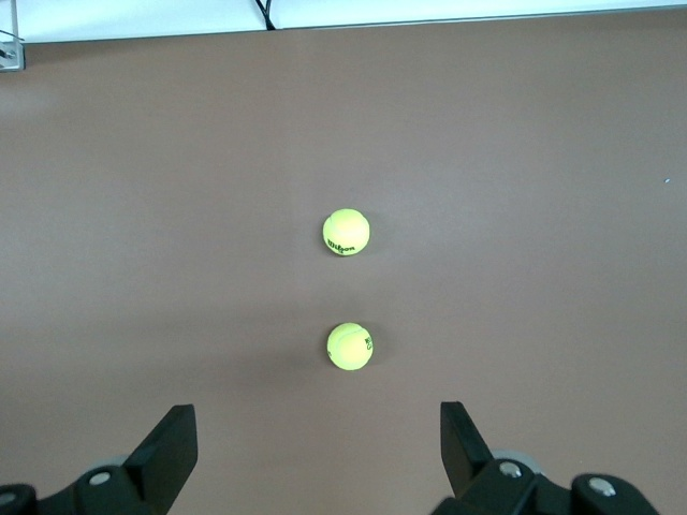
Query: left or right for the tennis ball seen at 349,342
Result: Right, as far as I can tell.
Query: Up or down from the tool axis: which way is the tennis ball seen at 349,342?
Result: Move down.
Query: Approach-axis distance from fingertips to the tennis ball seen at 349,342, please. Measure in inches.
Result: Approximately 16.4 inches.
